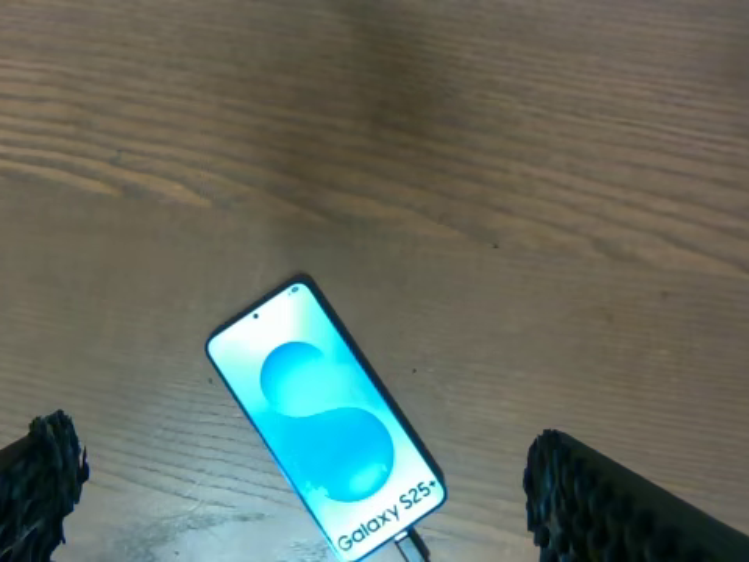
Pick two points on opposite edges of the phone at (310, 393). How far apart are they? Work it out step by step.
Physical size ≈ 15.7 cm
Edge pixels: (252, 305), (400, 531)
Size in the image = sqrt((400 - 252)^2 + (531 - 305)^2) = 270 px
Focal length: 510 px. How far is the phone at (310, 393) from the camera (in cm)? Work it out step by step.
Depth = focal length * physical size / size in the image = 510 * 15.7 / 270 = 29.7 cm
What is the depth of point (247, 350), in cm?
30.2
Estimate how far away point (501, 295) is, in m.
0.312
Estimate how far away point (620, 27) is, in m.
0.329
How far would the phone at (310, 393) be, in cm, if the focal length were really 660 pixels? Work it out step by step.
Depth = focal length * physical size / size in the image = 660 * 15.7 / 270 = 38.4 cm
